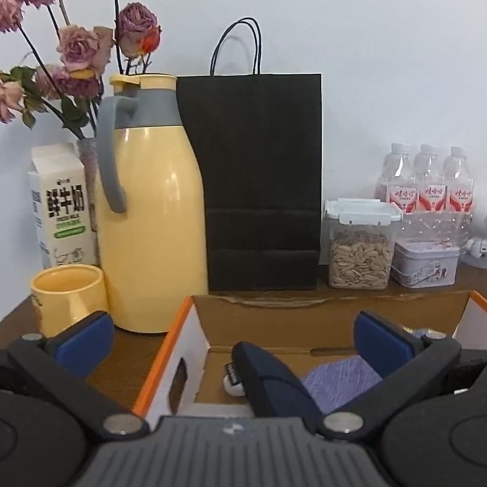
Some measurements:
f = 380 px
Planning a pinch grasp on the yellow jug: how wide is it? Approximately 13.2 centimetres.
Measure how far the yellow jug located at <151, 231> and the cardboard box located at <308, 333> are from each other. Approximately 21.0 centimetres.
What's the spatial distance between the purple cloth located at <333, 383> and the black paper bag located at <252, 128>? Approximately 36.6 centimetres.
